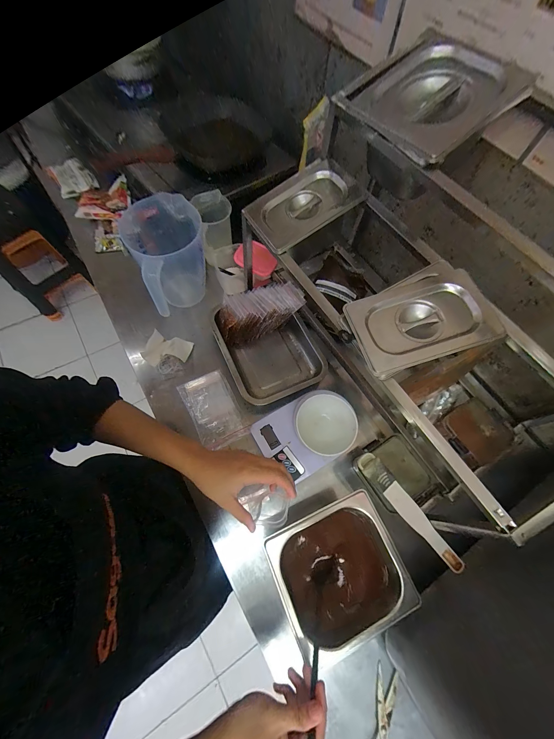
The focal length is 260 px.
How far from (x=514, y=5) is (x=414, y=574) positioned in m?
0.826

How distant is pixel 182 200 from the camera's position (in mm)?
547

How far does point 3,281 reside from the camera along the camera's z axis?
1.538 m

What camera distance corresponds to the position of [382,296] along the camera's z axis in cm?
36.9

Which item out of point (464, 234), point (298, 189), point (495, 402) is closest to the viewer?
point (298, 189)

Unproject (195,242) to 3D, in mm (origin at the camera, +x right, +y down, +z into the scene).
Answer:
(-148, -228, 483)

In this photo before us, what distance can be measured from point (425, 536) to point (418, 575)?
0.346ft

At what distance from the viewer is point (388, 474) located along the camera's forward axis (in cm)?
42.4

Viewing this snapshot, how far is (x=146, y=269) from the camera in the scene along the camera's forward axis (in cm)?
48.5

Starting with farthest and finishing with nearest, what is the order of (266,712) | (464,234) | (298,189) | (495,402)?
1. (495,402)
2. (464,234)
3. (298,189)
4. (266,712)

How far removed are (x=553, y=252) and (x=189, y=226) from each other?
2.272 ft

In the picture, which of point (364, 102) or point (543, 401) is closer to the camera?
point (364, 102)

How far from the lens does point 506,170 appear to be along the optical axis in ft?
1.369

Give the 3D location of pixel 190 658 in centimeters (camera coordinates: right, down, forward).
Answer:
(-31.7, 106.4, 92.1)

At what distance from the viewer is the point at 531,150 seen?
0.385 metres

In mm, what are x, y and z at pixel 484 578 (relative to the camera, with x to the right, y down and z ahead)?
(310, 312, 378)

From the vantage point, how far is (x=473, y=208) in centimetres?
43.3

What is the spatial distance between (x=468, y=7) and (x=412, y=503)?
0.717m

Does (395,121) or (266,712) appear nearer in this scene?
(266,712)

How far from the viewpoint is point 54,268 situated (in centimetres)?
139.9

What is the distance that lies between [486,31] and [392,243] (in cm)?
33.2

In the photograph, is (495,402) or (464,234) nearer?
(464,234)

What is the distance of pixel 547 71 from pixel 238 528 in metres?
0.774
